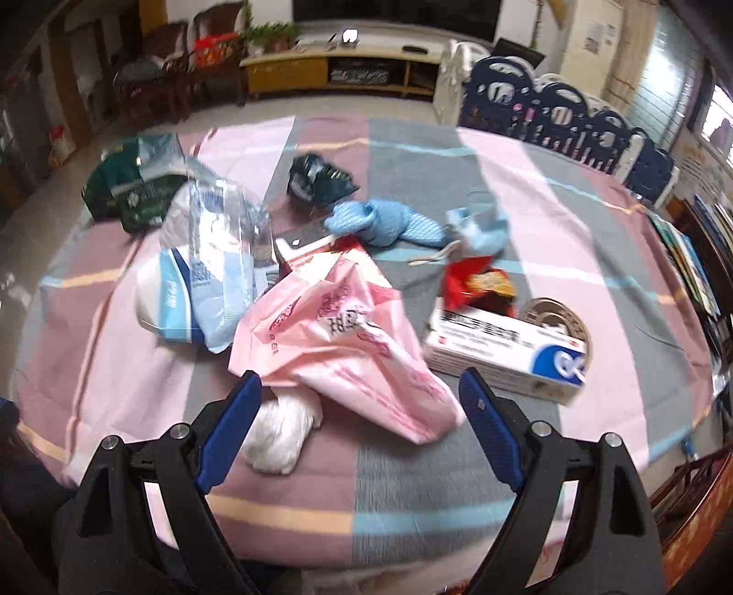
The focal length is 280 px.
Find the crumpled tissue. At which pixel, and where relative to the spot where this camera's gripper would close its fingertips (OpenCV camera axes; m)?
(279, 435), offset (-0.045, 0.036, 0.001)

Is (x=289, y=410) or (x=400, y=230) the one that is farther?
(x=400, y=230)

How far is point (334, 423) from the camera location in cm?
16.4

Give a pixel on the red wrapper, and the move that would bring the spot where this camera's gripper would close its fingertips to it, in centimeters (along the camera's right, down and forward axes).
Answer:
(476, 279), offset (7.9, -4.9, 5.9)

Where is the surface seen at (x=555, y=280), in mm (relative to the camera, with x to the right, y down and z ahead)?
(193, -16, 237)

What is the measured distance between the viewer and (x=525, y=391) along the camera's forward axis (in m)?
0.17

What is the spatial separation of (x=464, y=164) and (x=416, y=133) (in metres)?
0.10

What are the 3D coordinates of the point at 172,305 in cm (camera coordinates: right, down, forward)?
(-13.1, 0.6, 16.1)

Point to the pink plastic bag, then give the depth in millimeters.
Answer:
(348, 339), 142 millimeters

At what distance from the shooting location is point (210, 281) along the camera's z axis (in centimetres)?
15.4

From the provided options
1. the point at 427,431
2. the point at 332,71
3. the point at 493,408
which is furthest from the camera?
the point at 332,71

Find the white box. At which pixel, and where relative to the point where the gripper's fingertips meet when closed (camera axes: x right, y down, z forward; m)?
[504,353], offset (0.094, 0.001, 0.042)

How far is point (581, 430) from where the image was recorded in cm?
15.6

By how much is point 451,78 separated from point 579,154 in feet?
2.82

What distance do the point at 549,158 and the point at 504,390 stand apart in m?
0.47

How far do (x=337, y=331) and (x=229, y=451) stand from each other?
0.268 feet

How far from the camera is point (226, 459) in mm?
71

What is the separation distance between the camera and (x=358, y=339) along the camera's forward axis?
141 millimetres

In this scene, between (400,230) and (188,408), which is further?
(400,230)

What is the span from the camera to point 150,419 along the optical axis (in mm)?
143

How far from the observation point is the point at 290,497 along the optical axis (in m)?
0.14
